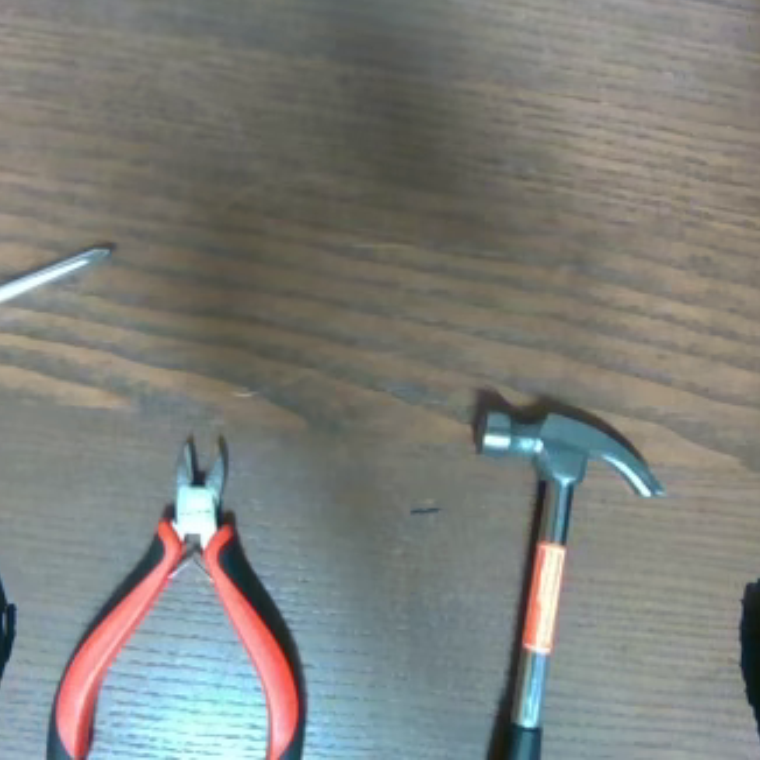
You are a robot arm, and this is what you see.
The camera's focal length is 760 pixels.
Q: From the camera's view, does putting your hand on the right side of the pliers at pixel [194, 535] and pushing move the pliers at pixel [194, 535] toward the hammer at pixel [556, 441]?
A: no
Q: If the camera photo were rotated 180 degrees, which side of the pliers at pixel [194, 535] would the hammer at pixel [556, 441] appear on: right or left?
A: left
